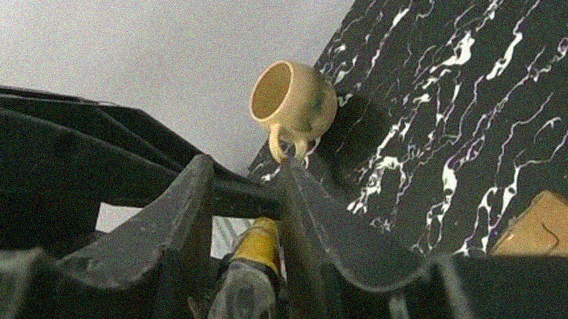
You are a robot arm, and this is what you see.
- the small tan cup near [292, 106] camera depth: 61.4 centimeters
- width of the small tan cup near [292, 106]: 11.5 centimeters
